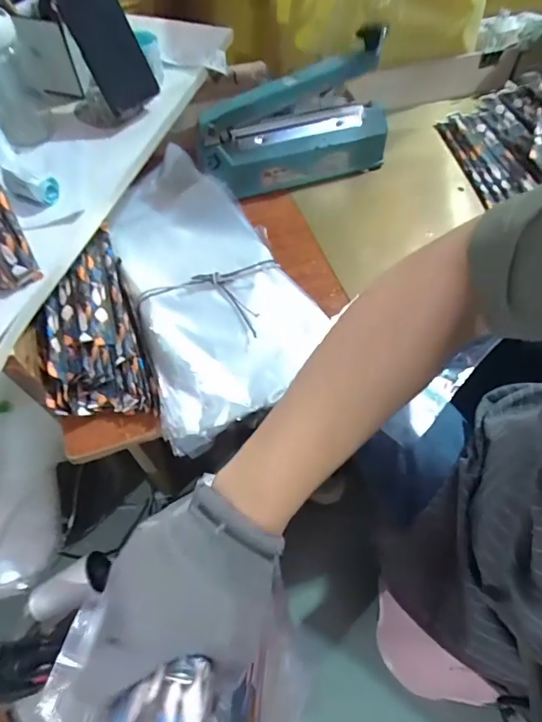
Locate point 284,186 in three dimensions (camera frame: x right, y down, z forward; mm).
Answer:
(22, -276, 692)

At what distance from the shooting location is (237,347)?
53.4 centimetres

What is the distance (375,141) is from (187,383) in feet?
1.58

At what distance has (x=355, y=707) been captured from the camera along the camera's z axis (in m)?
0.73

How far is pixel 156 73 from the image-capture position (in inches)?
24.19

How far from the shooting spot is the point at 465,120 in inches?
29.73

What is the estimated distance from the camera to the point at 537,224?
0.22 meters

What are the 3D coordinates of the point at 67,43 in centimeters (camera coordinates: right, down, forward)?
(-25.5, -39.9, 55.0)

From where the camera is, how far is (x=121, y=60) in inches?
21.24

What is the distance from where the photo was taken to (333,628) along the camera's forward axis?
2.764 ft

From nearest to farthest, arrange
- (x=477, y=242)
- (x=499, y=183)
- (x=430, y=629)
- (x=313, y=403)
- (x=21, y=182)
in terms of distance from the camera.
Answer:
(x=477, y=242), (x=313, y=403), (x=430, y=629), (x=21, y=182), (x=499, y=183)

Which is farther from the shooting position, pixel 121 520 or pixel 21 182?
pixel 121 520

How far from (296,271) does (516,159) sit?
409 mm

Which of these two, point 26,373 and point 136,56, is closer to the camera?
point 26,373

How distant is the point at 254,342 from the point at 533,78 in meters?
0.70

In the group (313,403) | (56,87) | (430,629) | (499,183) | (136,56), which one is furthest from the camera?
(499,183)

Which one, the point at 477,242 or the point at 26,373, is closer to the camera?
the point at 477,242

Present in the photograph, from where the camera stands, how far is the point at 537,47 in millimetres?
759

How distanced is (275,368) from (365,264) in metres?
0.49

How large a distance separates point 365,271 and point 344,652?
74.5cm

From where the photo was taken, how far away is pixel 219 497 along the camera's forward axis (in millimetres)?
258

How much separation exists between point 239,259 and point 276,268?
0.195ft

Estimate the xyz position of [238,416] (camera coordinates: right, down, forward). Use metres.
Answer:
(-0.036, 0.062, 0.492)
